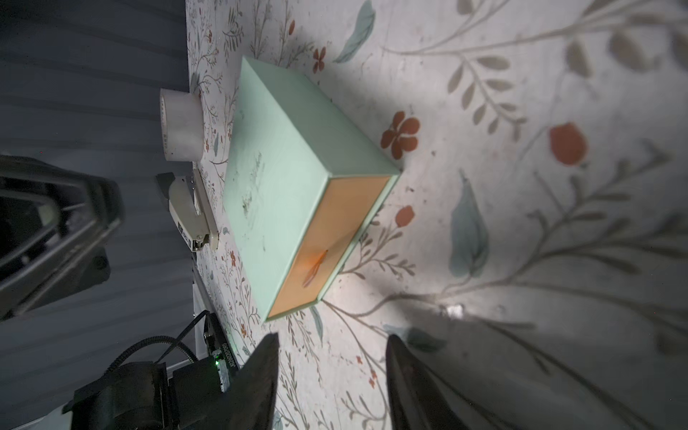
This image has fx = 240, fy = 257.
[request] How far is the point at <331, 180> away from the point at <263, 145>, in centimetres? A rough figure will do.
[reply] 5 centimetres
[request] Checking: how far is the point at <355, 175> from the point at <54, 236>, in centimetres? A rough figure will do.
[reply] 10 centimetres
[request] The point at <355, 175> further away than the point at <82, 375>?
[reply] no
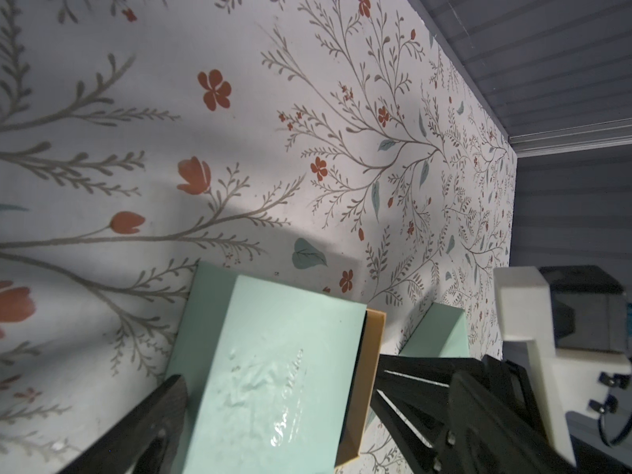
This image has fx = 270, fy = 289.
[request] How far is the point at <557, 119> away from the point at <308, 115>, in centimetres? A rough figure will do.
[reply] 63 centimetres
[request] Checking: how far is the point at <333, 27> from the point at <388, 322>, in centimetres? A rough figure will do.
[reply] 22 centimetres
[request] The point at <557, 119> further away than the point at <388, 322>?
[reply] yes
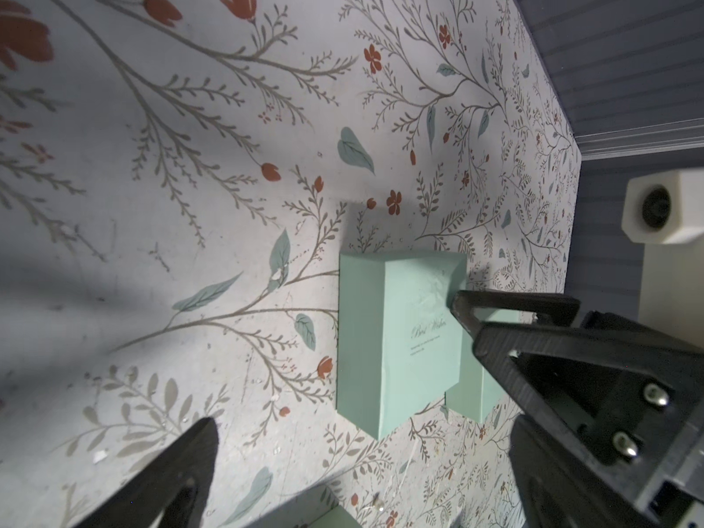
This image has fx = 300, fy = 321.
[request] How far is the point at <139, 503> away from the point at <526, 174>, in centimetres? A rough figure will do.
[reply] 45 centimetres
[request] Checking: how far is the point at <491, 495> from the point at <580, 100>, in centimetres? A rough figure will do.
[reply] 63 centimetres
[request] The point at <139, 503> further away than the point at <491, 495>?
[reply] no
